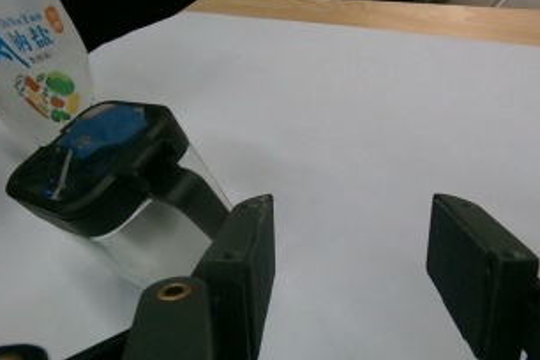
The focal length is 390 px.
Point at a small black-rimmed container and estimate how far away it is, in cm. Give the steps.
Location: (115, 182)
Edges: (88, 242), (174, 119)
Size in pixels = sqrt((174 - 88)^2 + (242 - 119)^2) = 150 px
Real size: about 6.9 cm
Distance from the camera = focal length * real size / size in pixels = 390 * 6.9 / 150 = 17.9 cm
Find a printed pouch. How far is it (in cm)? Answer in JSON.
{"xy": [18, 50], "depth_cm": 28.0}
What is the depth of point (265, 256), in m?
0.09
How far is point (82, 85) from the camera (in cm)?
31.1
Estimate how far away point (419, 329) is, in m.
0.18
